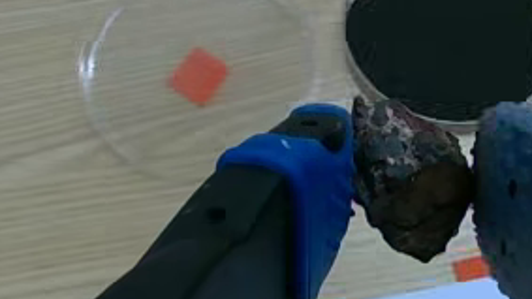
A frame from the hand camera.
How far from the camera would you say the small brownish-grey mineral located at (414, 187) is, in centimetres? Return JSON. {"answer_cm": 13.8}
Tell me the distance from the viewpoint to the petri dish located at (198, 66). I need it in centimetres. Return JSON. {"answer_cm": 29.9}
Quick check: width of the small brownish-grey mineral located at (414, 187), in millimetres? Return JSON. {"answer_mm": 22}
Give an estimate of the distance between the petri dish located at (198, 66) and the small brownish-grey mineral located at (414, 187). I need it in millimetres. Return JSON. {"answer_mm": 181}
